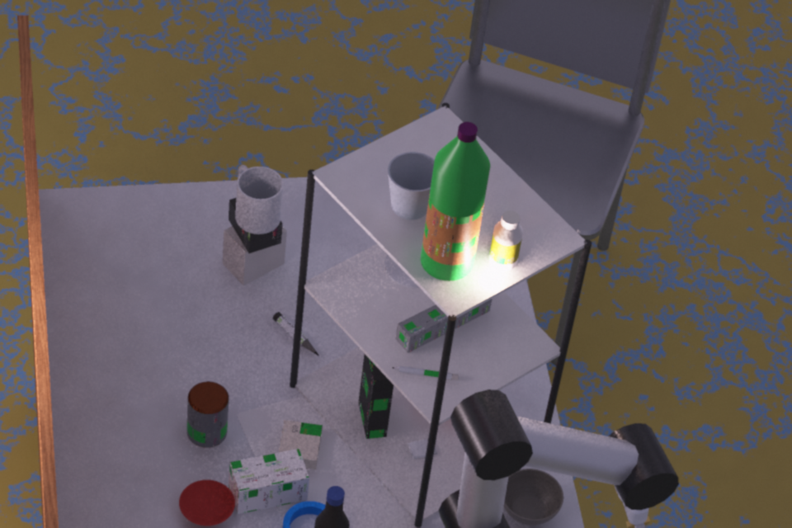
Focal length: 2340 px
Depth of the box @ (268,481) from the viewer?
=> roughly 414cm
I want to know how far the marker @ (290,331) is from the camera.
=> roughly 444cm
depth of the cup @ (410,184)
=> roughly 391cm
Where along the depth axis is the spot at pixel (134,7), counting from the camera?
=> roughly 599cm
